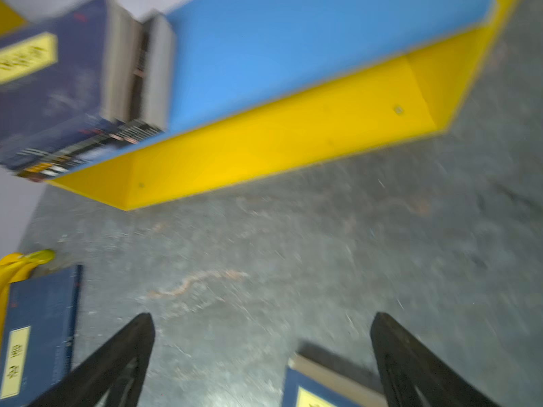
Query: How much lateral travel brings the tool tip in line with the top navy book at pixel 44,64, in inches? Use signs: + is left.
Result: 9.1
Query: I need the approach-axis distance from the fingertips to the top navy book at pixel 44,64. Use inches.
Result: 8.7
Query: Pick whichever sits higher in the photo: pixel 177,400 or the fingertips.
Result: the fingertips
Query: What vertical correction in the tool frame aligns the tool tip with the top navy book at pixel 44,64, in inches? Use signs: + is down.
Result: -3.8
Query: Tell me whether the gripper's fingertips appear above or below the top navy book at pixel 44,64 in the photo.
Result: below
